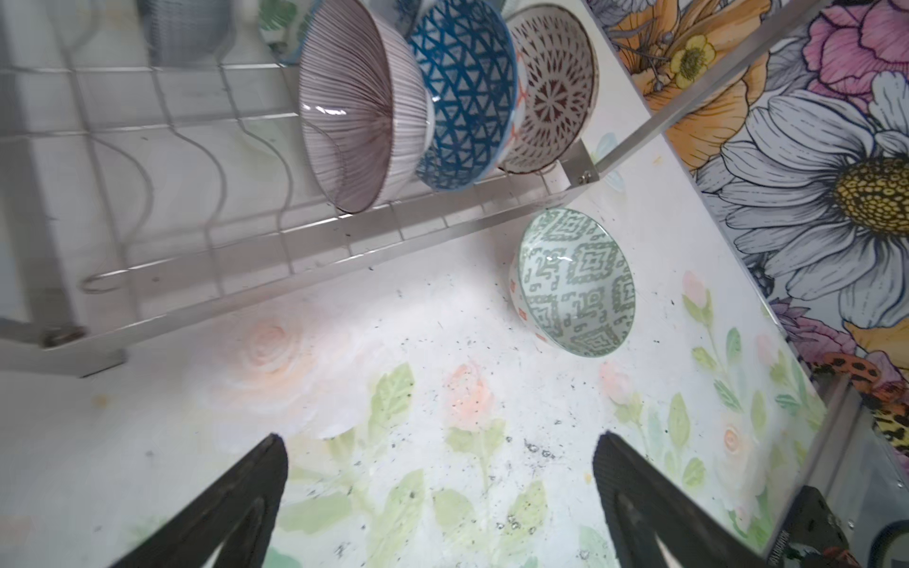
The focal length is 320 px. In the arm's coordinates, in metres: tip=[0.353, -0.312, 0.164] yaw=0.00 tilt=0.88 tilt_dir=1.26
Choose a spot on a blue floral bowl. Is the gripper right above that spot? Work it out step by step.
Blue floral bowl: pixel (462, 44)
Spot straight below the gripper: (367, 426)
Offset right in the picture ≈ 0.031 m
Offset up in the picture ≈ 0.228 m
Picture right, in the arm's axes = (cos(yaw), sin(yaw)) = (cos(0.00), sin(0.00)) = (1.000, 0.000)
Picture up, in the arm's axes = (-sin(yaw), cos(yaw)) = (0.000, 1.000)
Move = offset right × picture right + offset up × picture up = 0.031 × (1.000, 0.000) + 0.228 × (0.000, 1.000) = (0.031, 0.228) m
Target = tip + move = (0.353, -0.312) + (0.031, 0.228) = (0.384, -0.084) m
Distance to move = √(0.031² + 0.228²) = 0.230 m
Lined up (within 0.02 m)? 0.230 ≥ 0.02, so no
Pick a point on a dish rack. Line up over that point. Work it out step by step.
Dish rack: pixel (172, 217)
Spot straight below the gripper: (367, 426)
Offset right in the picture ≈ -0.143 m
Offset up in the picture ≈ 0.126 m
Picture right, in the arm's axes = (cos(yaw), sin(yaw)) = (cos(0.00), sin(0.00)) = (1.000, 0.000)
Picture up, in the arm's axes = (-sin(yaw), cos(yaw)) = (0.000, 1.000)
Move = offset right × picture right + offset up × picture up = -0.143 × (1.000, 0.000) + 0.126 × (0.000, 1.000) = (-0.143, 0.126) m
Target = tip + move = (0.353, -0.312) + (-0.143, 0.126) = (0.210, -0.186) m
Distance to move = √((-0.143)² + 0.126²) = 0.191 m
Lined up before moving (within 0.02 m)? 0.191 ≥ 0.02, so no
